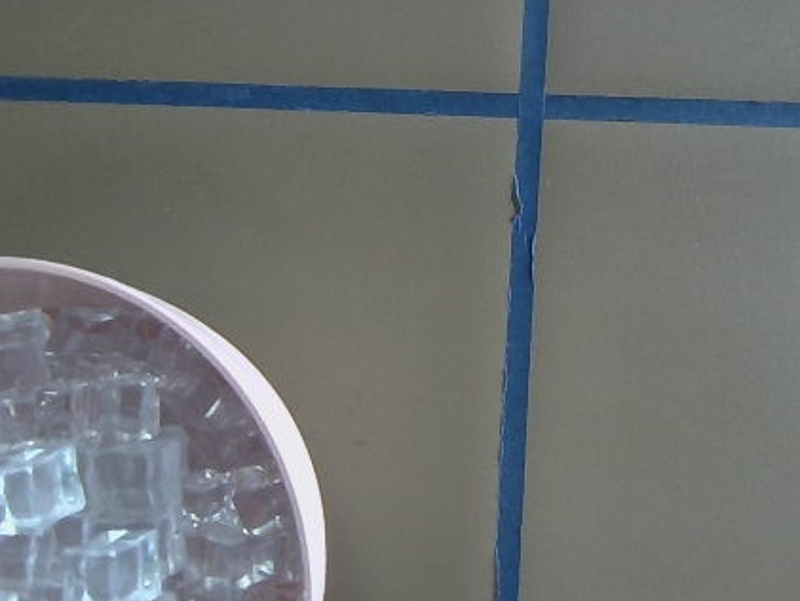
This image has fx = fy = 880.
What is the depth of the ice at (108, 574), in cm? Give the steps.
Actual span ≈ 3.3 cm
Opposite edges: (65, 574), (162, 574)
Apparent span = 162 - 65 = 97 px
Distance from the camera = focal length × actual span / apparent span = 880 × 3.3 / 97 = 29.9 cm
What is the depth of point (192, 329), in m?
0.271
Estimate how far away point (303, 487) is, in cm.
27.8
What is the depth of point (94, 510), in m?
0.304
